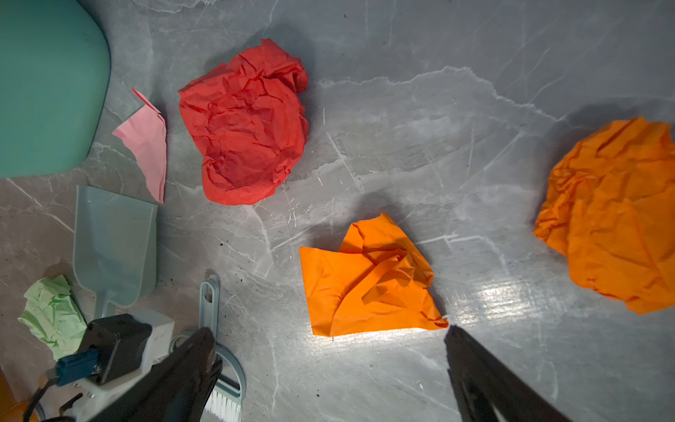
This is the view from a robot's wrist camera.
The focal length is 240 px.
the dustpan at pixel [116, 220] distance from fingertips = 0.33 m
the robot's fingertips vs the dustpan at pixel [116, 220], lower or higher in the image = lower
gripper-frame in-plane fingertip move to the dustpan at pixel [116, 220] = left: 0.26 m, then down: 0.06 m
